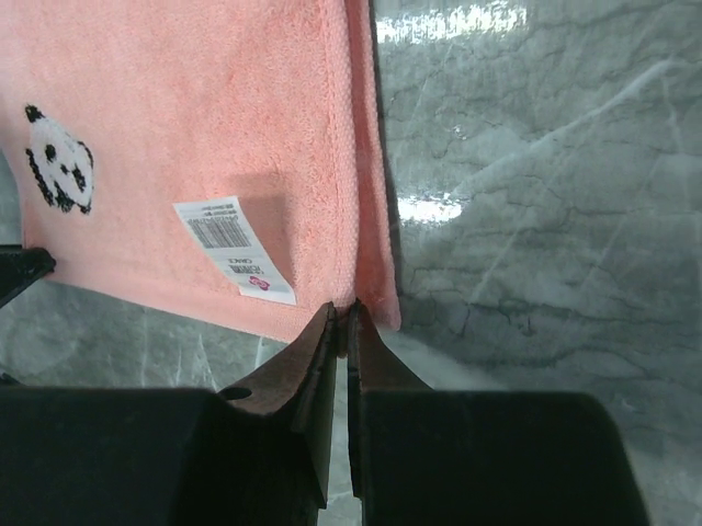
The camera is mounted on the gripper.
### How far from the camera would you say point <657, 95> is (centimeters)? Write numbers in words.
nine centimetres

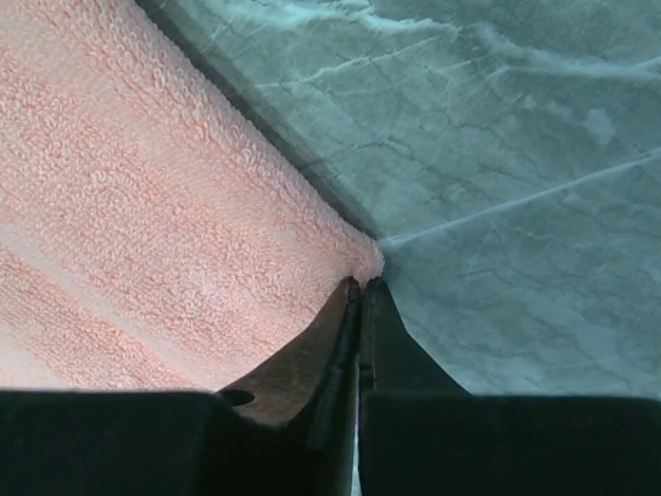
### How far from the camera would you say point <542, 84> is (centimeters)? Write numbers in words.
eleven centimetres

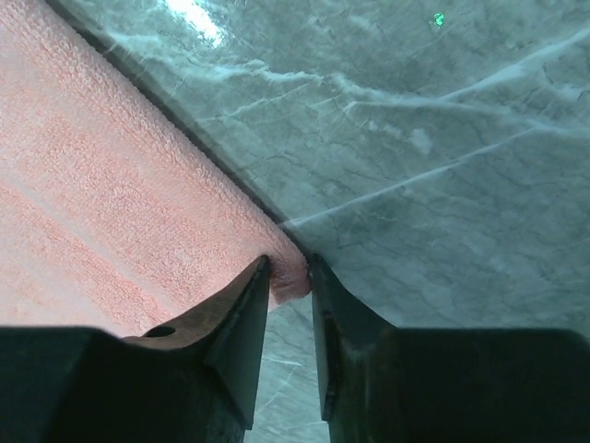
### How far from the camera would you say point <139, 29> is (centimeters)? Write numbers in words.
eleven centimetres

